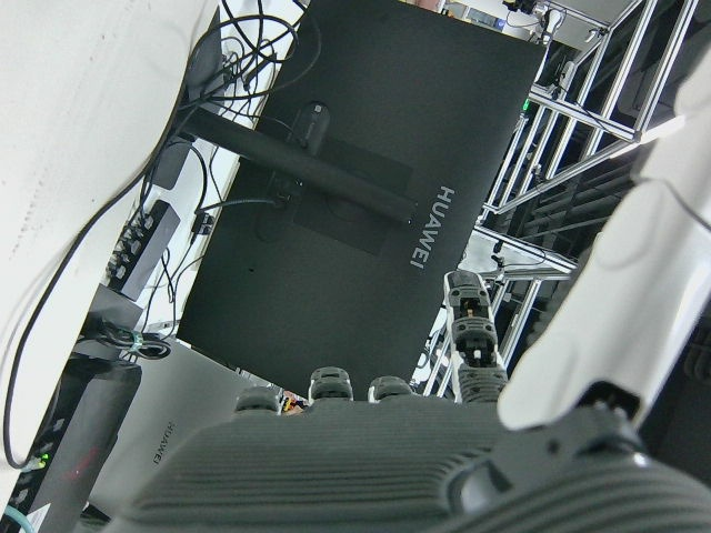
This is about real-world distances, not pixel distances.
Q: What's the straight distance from the spot at <229, 128> over to the spot at <111, 54>? A rough figure will do.
A: ~8 inches.
Q: What's the as-the-crow-flies distance from the spot at <232, 281> to the spot at <179, 176>? A rough figure will do.
A: ~7 inches.
Q: Tell me the distance between the spot at <79, 144> and the spot at <494, 342>. A rough figure will do.
A: ~14 inches.
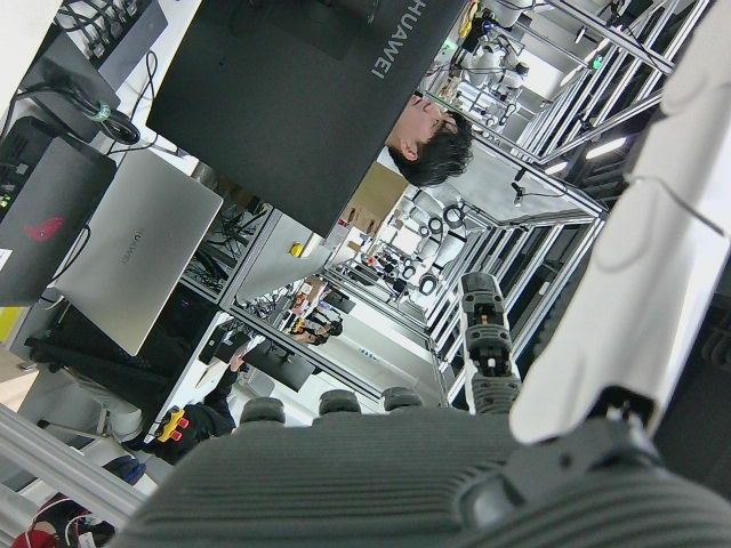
Q: What's the straight distance from the spot at <292, 348> over to the spot at <683, 508>? A rough figure will do.
A: ~90 inches.
Q: What's the as-the-crow-flies distance from the spot at <123, 25> to the spot at <110, 335>? A rough figure will do.
A: ~19 inches.
Q: Tell me the distance between the spot at <651, 216> and the spot at <644, 376>. A rough figure will do.
A: ~1 inch.
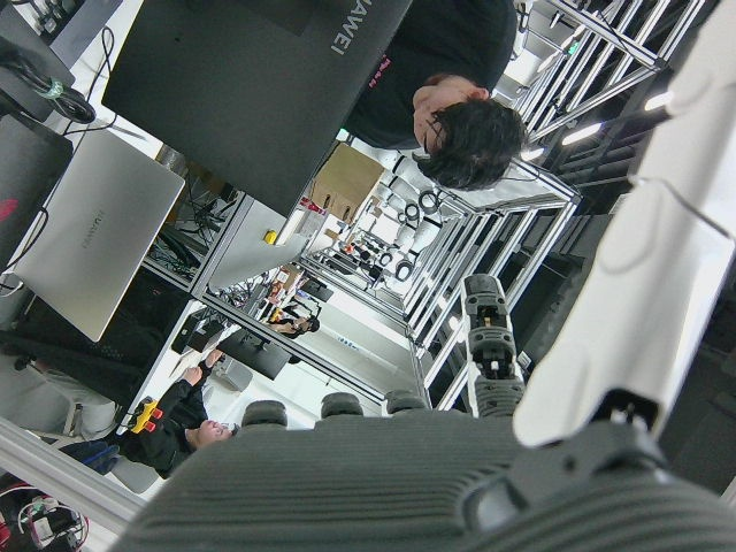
Q: What's the straight distance from the spot at <458, 104> over to the spot at <635, 457>? A rough figure will do.
A: ~41 inches.
Q: What's the as-the-crow-flies distance from the spot at <568, 374> to the spot at <97, 269>? A rough figure will do.
A: ~37 inches.
Q: Tell me the distance between the spot at <412, 122> and the spot at <629, 535>. A rough figure will do.
A: ~48 inches.
